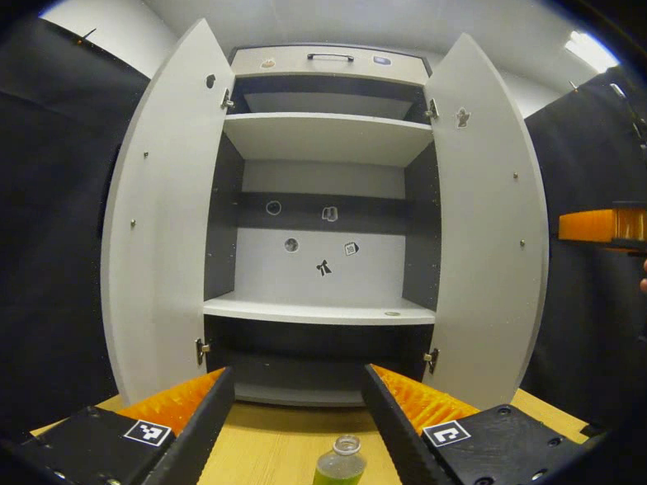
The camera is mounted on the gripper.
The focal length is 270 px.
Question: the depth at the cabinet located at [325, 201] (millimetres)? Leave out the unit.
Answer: 721

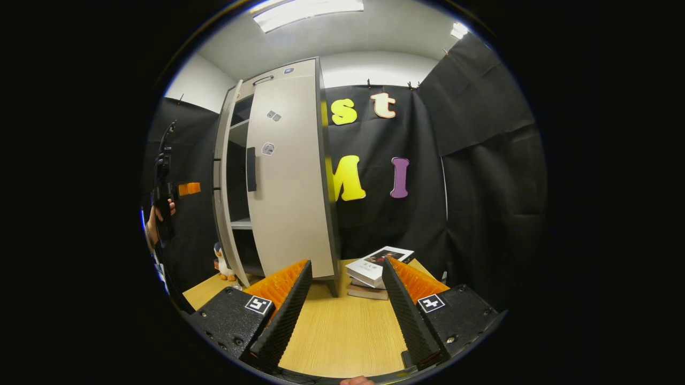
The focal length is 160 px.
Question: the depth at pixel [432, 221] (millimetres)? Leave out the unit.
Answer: 1106

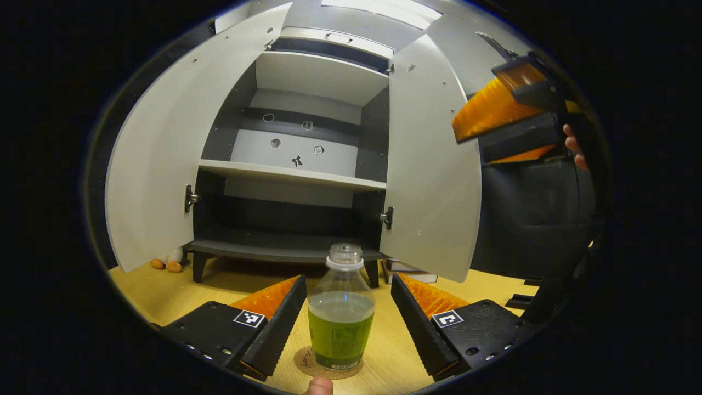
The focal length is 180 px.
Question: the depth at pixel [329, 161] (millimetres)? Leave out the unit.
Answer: 650

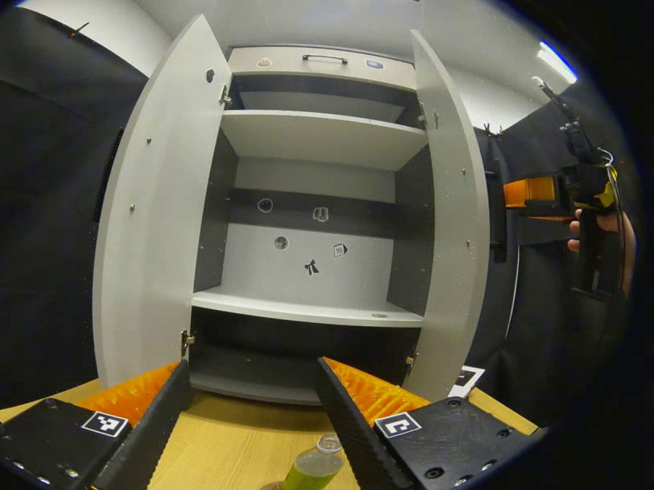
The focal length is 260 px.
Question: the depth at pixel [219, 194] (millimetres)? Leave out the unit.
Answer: 569

